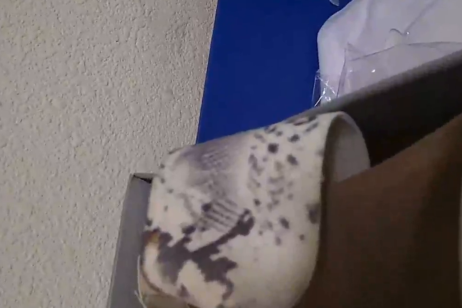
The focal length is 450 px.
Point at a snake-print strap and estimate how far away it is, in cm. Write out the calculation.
Pixel: (228, 230)
Opposite edges: (156, 173), (318, 254)
Size in pixels = sqrt((318 - 156)^2 + (254 - 173)^2) = 181 px
Physical size: about 4.6 cm
Distance from the camera = focal length * physical size / size in pixels = 450 * 4.6 / 181 = 11.4 cm
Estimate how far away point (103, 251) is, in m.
0.275
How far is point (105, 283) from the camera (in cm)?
27.3
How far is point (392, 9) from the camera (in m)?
0.243
